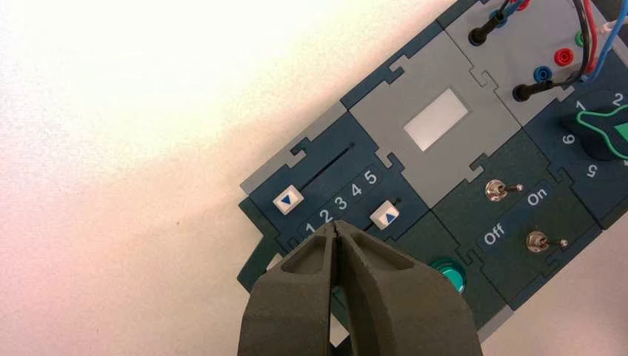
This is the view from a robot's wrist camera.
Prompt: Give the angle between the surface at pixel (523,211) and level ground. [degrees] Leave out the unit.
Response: 1

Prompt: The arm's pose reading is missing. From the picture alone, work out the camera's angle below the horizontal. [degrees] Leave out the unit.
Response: 86

